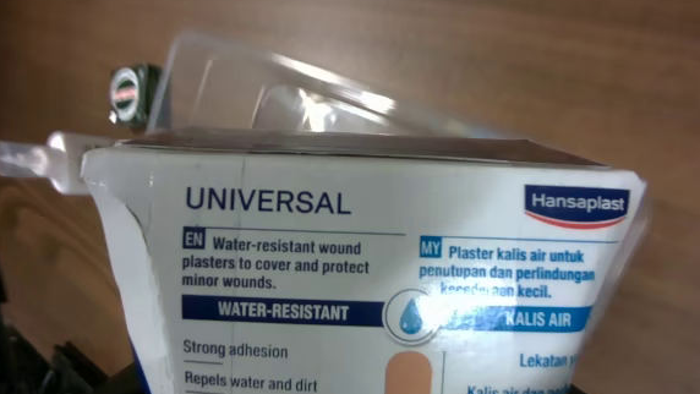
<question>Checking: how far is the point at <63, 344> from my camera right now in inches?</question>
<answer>Approx. 21.3 in.</answer>
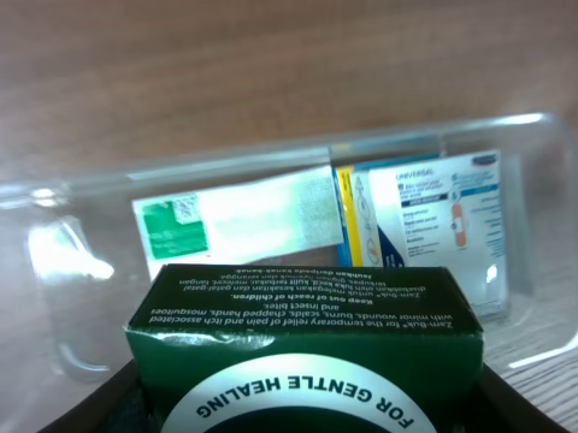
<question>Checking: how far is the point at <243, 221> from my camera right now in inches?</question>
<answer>Approx. 9.4 in.</answer>
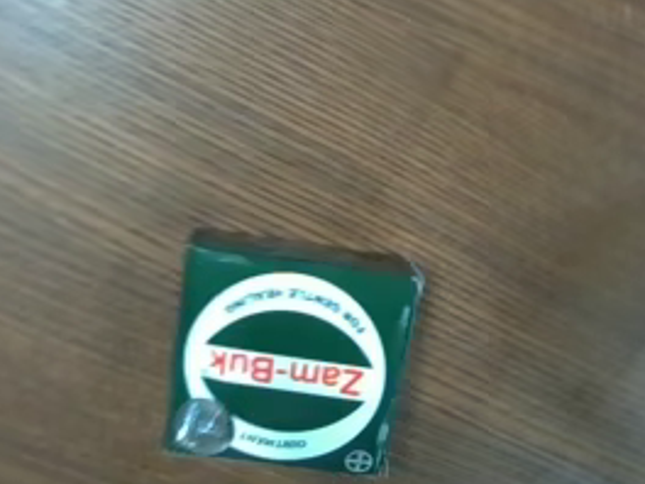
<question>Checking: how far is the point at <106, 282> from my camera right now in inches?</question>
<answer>Approx. 9.6 in.</answer>
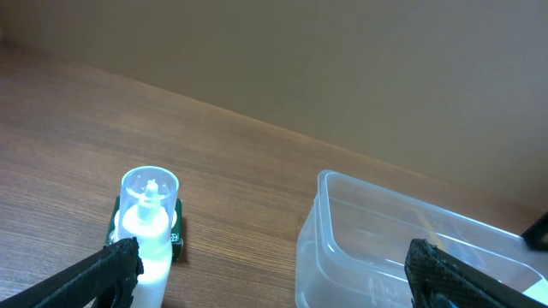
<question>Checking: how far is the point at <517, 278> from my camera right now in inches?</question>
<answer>Approx. 13.1 in.</answer>
